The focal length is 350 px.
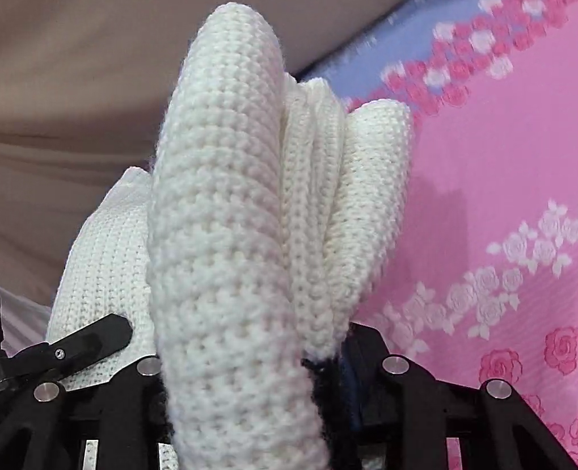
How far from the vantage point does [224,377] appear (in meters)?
0.067

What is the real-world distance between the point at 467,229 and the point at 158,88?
0.513m

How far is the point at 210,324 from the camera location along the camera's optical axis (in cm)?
7.0

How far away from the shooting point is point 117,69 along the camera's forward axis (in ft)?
1.590

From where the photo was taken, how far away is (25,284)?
82.3cm

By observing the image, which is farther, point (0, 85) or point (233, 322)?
point (0, 85)

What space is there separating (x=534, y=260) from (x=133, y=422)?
31.7 cm

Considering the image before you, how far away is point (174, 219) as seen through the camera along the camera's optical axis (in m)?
0.076

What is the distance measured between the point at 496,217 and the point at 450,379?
0.513ft

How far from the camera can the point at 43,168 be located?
2.191 feet

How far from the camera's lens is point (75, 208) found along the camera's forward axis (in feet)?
2.680

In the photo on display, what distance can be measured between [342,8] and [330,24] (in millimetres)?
35

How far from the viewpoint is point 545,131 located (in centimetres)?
28.4

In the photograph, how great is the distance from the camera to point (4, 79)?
0.433m

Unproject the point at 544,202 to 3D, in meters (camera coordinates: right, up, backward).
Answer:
(0.243, 0.026, -0.266)

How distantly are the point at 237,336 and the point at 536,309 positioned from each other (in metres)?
0.283

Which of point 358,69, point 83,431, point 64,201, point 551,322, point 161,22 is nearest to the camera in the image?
point 83,431

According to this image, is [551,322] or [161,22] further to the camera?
[161,22]

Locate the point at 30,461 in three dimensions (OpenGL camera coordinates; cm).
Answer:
(-5.0, -4.7, -4.4)

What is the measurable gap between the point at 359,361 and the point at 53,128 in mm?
709

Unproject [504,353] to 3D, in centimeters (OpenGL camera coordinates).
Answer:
(18.2, -10.2, -24.3)

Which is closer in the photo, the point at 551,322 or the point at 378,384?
the point at 378,384

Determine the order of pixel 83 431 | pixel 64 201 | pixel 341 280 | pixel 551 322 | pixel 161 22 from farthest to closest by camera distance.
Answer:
pixel 64 201 > pixel 161 22 > pixel 551 322 > pixel 341 280 > pixel 83 431
